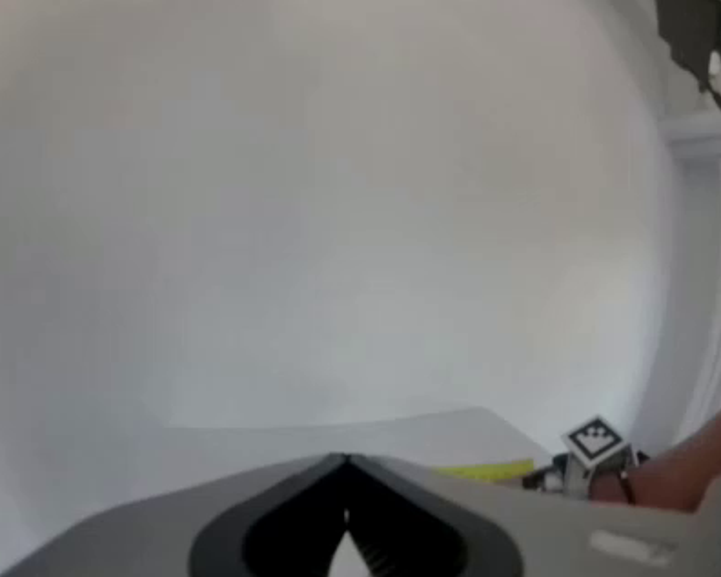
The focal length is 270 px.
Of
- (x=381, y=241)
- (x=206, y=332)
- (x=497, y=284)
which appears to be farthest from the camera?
(x=497, y=284)

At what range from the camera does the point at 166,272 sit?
0.409 metres

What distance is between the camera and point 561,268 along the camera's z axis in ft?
2.322

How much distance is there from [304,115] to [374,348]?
465mm

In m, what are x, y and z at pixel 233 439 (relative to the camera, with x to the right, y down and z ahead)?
(-0.248, 0.293, 0.452)

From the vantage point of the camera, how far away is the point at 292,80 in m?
0.438

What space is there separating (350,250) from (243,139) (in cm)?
27.3

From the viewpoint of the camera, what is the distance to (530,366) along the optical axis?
71.9 centimetres

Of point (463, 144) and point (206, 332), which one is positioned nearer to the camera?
point (206, 332)

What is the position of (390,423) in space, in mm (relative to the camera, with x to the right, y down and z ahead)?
(73, 306, 579)

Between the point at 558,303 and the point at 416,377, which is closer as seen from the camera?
the point at 416,377

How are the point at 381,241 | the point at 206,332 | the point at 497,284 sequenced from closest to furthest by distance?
the point at 206,332
the point at 381,241
the point at 497,284

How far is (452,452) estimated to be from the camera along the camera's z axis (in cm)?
48.9

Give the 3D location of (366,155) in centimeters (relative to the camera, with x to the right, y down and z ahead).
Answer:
(1.4, -25.0, 50.1)

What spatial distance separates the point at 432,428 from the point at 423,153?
1.950 ft

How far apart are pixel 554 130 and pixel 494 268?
457 millimetres

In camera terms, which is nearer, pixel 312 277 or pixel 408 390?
pixel 312 277

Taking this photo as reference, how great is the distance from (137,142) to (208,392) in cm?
47.3

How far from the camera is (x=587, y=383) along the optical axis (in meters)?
0.831

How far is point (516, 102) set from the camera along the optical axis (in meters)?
0.598

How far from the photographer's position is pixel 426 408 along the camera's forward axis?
0.627 meters

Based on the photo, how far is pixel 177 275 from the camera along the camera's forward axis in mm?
416

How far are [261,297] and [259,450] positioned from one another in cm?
29.1
